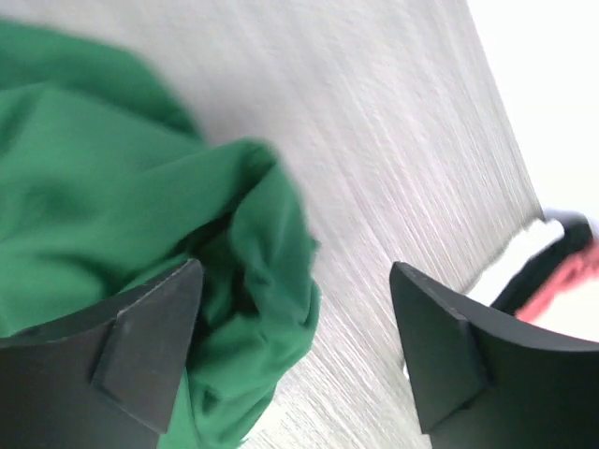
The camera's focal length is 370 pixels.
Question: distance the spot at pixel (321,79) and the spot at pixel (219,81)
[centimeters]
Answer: 8.0 cm

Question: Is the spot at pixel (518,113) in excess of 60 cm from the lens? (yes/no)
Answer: No

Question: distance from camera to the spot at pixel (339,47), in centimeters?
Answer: 28.7 cm

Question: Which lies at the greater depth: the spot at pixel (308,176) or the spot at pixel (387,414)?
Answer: The spot at pixel (387,414)

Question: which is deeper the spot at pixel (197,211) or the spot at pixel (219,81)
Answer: The spot at pixel (219,81)

